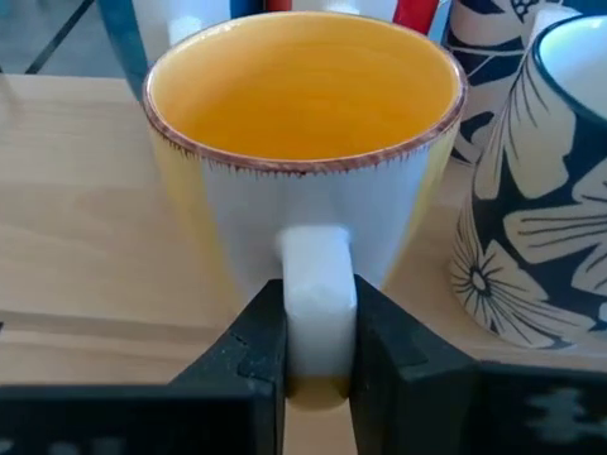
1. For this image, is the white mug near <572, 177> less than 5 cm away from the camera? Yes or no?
No.
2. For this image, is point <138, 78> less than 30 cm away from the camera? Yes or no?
Yes.
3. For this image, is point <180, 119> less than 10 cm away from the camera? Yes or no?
No.
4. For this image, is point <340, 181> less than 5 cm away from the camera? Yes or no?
No.
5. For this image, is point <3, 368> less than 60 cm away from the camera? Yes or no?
Yes.
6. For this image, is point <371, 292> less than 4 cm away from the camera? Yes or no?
No.
